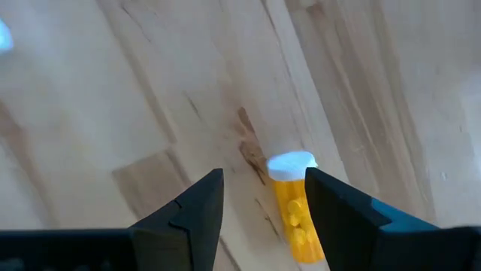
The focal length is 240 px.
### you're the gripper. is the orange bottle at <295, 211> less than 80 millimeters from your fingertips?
yes

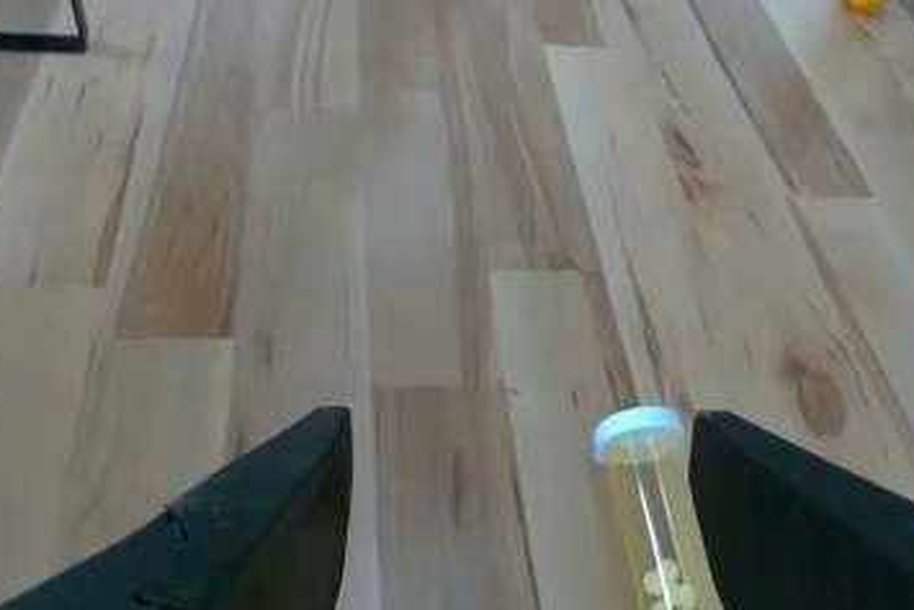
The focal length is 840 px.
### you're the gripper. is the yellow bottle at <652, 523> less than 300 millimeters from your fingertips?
yes

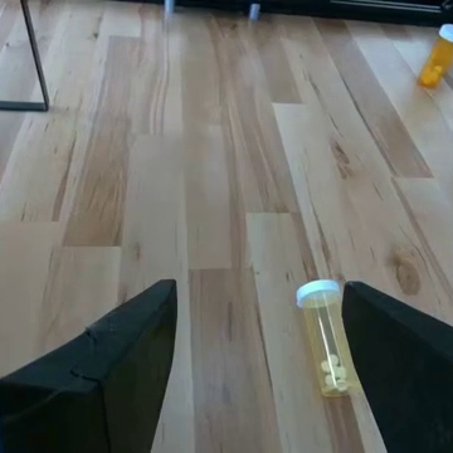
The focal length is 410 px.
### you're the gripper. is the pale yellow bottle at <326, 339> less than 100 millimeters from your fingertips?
no

